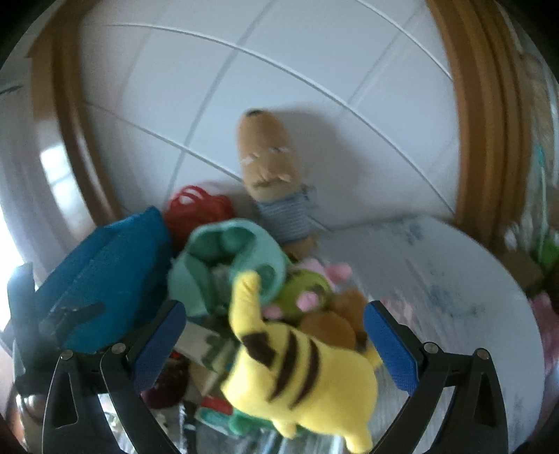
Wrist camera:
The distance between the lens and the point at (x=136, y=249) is 52.9 centimeters.
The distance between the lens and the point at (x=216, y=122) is 65.1 centimeters.
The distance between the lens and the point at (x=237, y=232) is 50.0 centimeters.
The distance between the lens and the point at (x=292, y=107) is 61.1 centimeters.
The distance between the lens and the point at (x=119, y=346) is 6.2 centimeters.
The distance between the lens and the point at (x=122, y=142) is 68.6 centimeters.
